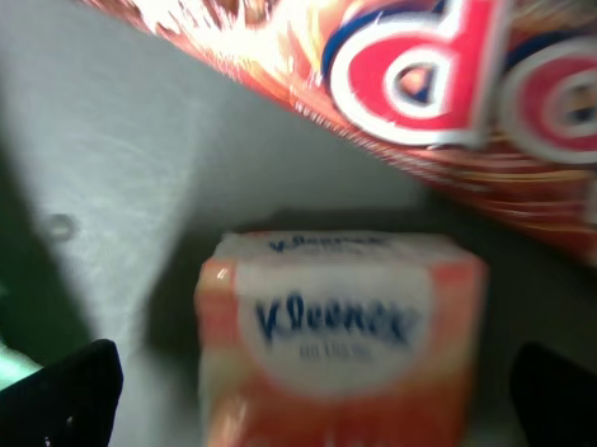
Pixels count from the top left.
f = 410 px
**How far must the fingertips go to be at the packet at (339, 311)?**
0.028 meters, roughly.

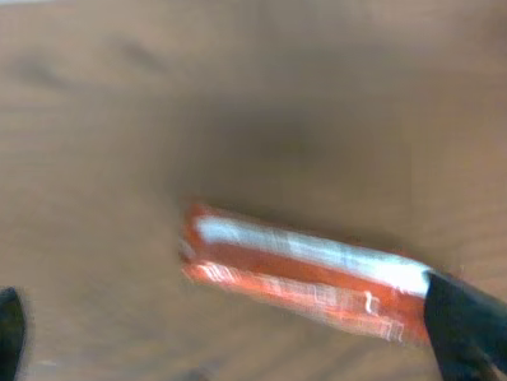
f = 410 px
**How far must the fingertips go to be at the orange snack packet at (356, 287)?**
0.168 meters, roughly.

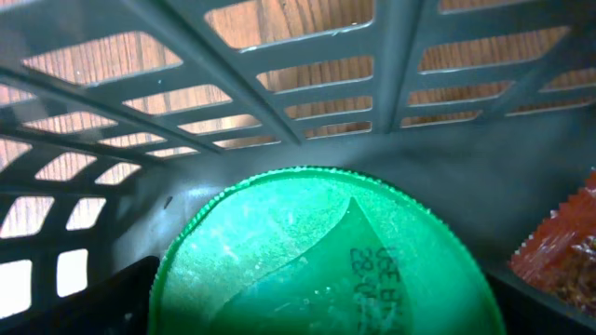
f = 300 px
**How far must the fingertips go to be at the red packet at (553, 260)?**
0.093 meters, roughly.

